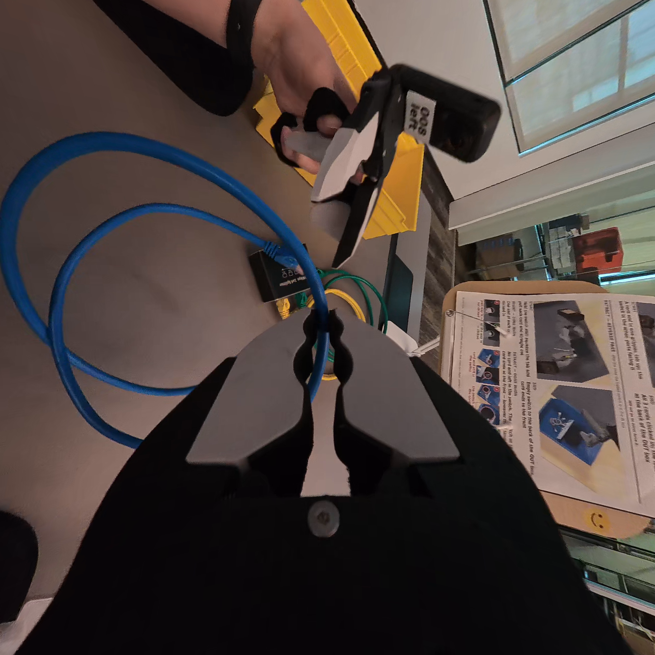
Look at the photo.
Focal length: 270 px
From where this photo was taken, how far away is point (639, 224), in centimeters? The camera is 328.9 cm from point (639, 224).
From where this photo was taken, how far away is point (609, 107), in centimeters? The camera is 232.8 cm from point (609, 107).
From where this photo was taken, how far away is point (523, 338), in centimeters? The camera is 42.3 cm from point (523, 338).
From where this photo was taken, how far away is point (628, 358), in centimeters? The camera is 36.8 cm from point (628, 358).
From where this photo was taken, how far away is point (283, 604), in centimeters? The camera is 4.1 cm from point (283, 604).
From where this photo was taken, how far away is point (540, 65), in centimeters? The camera is 214.7 cm from point (540, 65).
